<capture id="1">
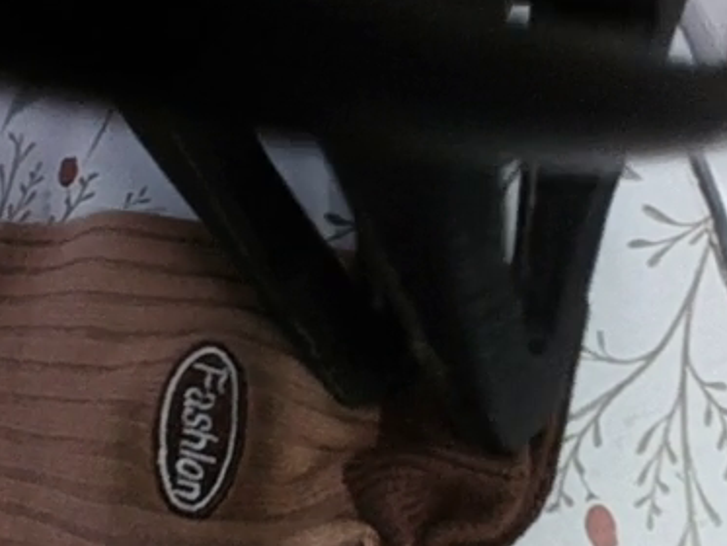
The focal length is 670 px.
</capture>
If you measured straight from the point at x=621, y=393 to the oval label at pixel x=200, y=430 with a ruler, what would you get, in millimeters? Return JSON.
{"result_mm": 76}
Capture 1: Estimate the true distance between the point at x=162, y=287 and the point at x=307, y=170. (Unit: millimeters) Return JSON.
{"result_mm": 39}
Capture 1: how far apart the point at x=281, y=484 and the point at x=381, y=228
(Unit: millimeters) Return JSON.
{"result_mm": 60}
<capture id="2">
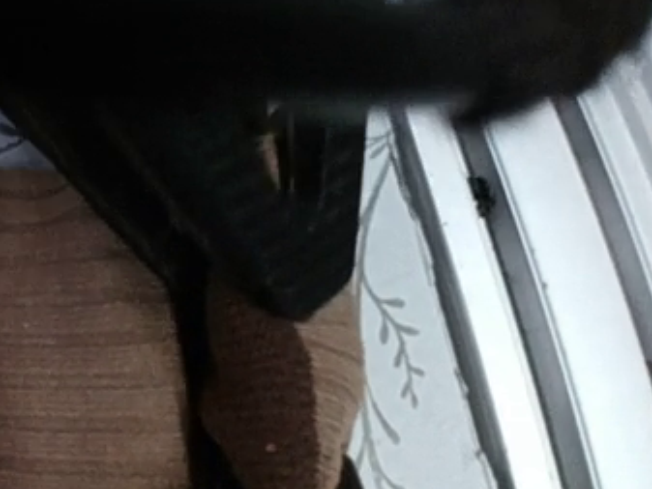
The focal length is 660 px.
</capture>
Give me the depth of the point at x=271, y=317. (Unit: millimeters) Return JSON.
{"result_mm": 95}
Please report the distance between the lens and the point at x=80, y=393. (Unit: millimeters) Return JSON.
{"result_mm": 98}
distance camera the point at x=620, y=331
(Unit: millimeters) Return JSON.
{"result_mm": 132}
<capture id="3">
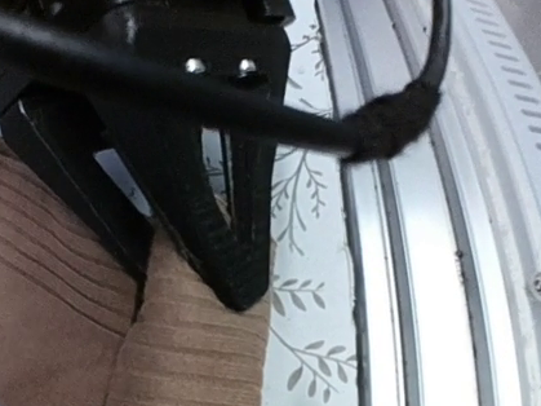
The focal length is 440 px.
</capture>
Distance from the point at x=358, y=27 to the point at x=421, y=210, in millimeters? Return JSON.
{"result_mm": 112}
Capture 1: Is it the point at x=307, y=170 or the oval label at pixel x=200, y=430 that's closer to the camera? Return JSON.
{"result": "oval label at pixel x=200, y=430"}
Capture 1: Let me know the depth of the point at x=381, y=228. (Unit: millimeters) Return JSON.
{"result_mm": 68}
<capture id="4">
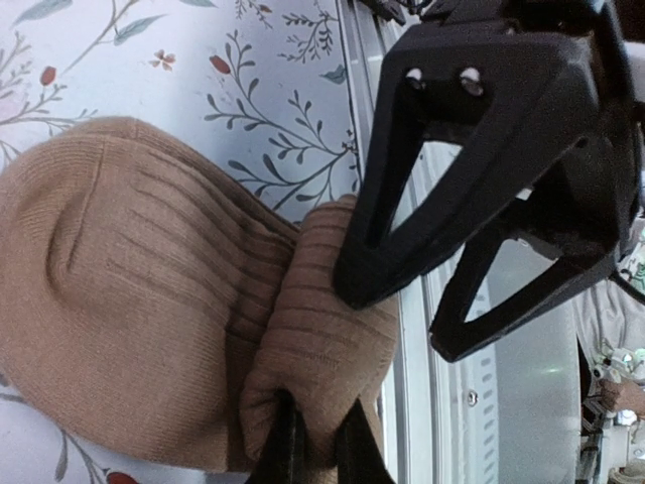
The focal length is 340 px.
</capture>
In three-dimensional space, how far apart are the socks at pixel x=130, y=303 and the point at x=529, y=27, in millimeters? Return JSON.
{"result_mm": 122}
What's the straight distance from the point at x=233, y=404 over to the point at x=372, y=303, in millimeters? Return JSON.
{"result_mm": 49}
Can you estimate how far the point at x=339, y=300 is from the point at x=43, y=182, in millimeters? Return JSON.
{"result_mm": 83}
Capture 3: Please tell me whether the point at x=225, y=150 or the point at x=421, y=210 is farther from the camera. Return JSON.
{"result": "point at x=421, y=210"}
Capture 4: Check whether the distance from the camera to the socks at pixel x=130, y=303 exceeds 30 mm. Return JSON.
{"result": true}
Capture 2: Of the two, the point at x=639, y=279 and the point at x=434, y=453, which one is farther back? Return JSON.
{"result": "point at x=639, y=279"}
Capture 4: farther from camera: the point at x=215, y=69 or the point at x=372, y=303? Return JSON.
{"result": "point at x=215, y=69"}
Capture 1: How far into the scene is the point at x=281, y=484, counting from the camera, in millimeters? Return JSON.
{"result_mm": 109}
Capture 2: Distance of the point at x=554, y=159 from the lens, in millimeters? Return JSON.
{"result_mm": 142}
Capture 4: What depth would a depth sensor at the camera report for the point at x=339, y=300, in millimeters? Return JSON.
{"result_mm": 90}
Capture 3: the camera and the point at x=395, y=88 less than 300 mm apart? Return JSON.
{"result": true}
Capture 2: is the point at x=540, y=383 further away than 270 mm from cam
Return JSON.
{"result": false}
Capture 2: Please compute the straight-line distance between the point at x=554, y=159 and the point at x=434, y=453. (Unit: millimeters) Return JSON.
{"result_mm": 70}
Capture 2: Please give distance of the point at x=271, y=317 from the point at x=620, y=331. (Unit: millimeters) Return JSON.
{"result_mm": 80}
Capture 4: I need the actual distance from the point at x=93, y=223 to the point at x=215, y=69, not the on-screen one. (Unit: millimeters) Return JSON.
{"result_mm": 86}
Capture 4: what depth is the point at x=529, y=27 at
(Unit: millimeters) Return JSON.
{"result_mm": 67}
